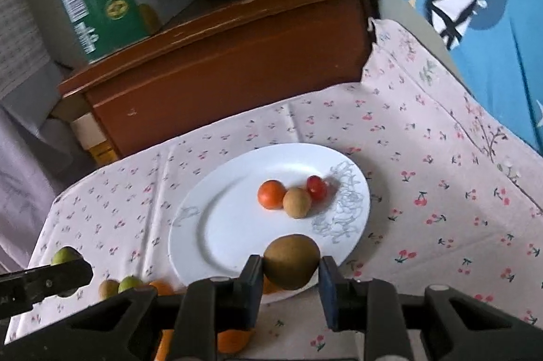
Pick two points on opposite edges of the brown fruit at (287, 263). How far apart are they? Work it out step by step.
Physical span ≈ 2.4 cm
Edges: (275, 284), (304, 235)
Span in the image = sqrt((304 - 275)^2 + (284 - 235)^2) = 57 px
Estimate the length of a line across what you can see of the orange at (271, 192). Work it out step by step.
Physical span ≈ 2.9 cm
Edges: (267, 209), (274, 180)
Span in the image = sqrt((274 - 267)^2 + (209 - 180)^2) = 30 px
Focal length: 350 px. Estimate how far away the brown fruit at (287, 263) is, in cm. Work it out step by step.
Depth = focal length * physical span / span in the image = 350 * 2.4 / 57 = 14.7 cm
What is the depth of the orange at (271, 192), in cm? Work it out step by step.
Depth = focal length * physical span / span in the image = 350 * 2.9 / 30 = 33.8 cm
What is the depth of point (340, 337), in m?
0.231
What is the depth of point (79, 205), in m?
0.476
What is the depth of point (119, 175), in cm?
49.6
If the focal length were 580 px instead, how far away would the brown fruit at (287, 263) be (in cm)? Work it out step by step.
Depth = focal length * physical span / span in the image = 580 * 2.4 / 57 = 24.4 cm
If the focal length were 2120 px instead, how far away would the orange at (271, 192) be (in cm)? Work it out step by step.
Depth = focal length * physical span / span in the image = 2120 * 2.9 / 30 = 204.9 cm
